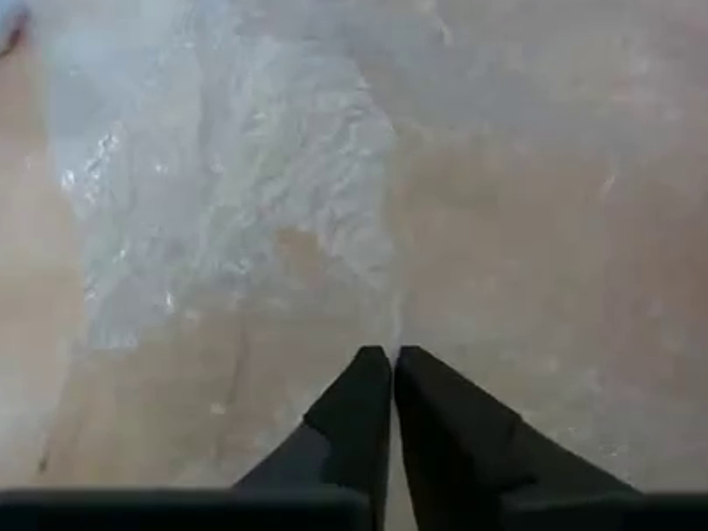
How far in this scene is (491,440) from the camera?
6.8 cm

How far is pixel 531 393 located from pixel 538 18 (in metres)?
0.137

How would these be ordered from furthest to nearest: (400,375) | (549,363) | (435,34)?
(435,34) → (549,363) → (400,375)

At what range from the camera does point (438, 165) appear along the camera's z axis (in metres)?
0.196

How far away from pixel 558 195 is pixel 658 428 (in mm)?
75

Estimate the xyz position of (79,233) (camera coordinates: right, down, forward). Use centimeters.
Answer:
(-10.4, -1.2, 21.2)

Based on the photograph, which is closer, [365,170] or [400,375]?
[400,375]

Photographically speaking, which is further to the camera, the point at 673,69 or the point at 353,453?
the point at 673,69

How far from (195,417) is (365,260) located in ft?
0.242

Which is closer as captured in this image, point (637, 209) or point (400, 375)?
point (400, 375)

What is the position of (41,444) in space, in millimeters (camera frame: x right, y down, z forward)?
(-103, 59, 182)

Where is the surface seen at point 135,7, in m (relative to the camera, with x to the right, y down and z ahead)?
(-0.090, -0.106, 0.232)

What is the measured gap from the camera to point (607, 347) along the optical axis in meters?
0.165

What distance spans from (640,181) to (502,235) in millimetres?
47

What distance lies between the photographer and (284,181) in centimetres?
20.3

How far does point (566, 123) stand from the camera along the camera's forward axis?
0.635ft

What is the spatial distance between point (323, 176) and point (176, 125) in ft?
0.220

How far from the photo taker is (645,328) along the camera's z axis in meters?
0.165

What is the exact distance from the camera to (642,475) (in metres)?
0.150

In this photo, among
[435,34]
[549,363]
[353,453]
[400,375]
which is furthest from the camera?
[435,34]

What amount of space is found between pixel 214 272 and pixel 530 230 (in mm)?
106

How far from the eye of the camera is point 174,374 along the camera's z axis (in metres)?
0.184

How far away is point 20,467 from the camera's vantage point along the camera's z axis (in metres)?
0.180
